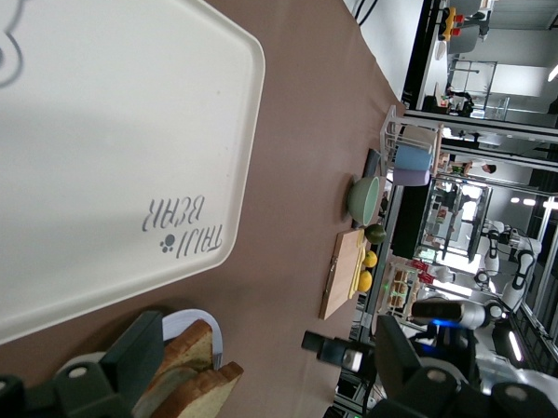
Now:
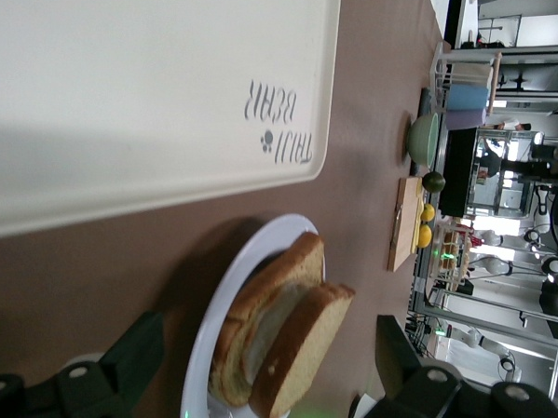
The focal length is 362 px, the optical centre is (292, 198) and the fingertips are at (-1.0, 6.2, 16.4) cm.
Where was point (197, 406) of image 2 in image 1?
out of view
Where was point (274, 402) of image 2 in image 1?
out of view
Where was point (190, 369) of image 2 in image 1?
out of view
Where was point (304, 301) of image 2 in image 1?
[172, 395]
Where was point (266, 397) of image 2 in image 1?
out of view
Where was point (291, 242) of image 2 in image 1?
[181, 331]
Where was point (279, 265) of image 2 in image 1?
[164, 355]
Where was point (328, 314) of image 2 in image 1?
[196, 406]
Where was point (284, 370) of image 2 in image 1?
out of view
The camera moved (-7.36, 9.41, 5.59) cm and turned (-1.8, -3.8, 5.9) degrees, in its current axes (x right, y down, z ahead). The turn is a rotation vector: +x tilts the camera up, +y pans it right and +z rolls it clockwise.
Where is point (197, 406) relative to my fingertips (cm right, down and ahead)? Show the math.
Match in image 1: out of view, so can't triangulate
Depth ≈ 23.0 cm
Right of the camera = (x - centre x) * depth / focal length = (197 - 292) * 23.0 / 362 = -6.0 cm
Down from the camera = (y - centre y) * depth / focal length = (406 - 198) * 23.0 / 362 = 13.2 cm
From the fingertips = (right, down, depth) - fingertips = (-6.0, 13.2, 23.0) - (-1.0, 6.2, 16.4) = (-5.0, 7.0, 6.6) cm
Between the fingers? no
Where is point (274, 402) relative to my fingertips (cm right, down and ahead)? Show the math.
Match in image 1: out of view, so can't triangulate
Depth ≈ 22.9 cm
Right of the camera = (x - centre x) * depth / focal length = (274 - 292) * 22.9 / 362 = -1.1 cm
Down from the camera = (y - centre y) * depth / focal length = (402 - 198) * 22.9 / 362 = 12.9 cm
From the fingertips = (right, down, depth) - fingertips = (-1.1, 12.9, 22.9) - (-1.0, 6.2, 16.4) = (-0.1, 6.7, 6.5) cm
Between the fingers? no
